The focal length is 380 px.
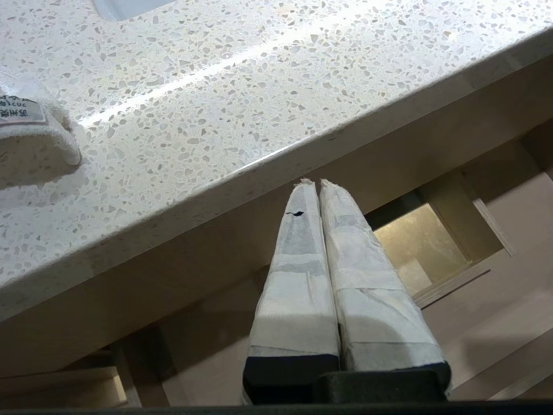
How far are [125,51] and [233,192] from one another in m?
0.105

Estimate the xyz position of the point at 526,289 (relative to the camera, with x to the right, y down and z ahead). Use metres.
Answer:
(0.500, 0.165, 0.729)

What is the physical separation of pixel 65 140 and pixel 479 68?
229 millimetres

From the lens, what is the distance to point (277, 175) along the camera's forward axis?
0.207 metres

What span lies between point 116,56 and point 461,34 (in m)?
0.202

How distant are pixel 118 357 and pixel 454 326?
1.979 feet

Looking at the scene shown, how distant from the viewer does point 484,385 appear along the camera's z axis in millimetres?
642

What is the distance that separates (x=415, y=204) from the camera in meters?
0.815

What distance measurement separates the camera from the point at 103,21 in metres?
0.224

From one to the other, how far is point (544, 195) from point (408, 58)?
77.8 cm

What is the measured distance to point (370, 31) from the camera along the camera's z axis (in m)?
0.218

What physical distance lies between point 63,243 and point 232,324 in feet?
1.854

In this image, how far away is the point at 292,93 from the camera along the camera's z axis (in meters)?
0.203

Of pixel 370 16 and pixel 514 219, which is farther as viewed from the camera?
pixel 514 219

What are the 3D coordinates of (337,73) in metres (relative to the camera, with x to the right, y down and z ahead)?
(0.033, -0.075, 0.207)

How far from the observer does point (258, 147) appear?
0.191 meters

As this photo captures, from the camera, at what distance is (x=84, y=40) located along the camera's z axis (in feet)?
0.718

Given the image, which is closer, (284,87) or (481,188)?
(284,87)

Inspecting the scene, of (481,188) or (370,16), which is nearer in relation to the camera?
(370,16)

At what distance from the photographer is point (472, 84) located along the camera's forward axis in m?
0.229

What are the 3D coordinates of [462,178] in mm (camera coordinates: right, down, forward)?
(343, -52, 680)
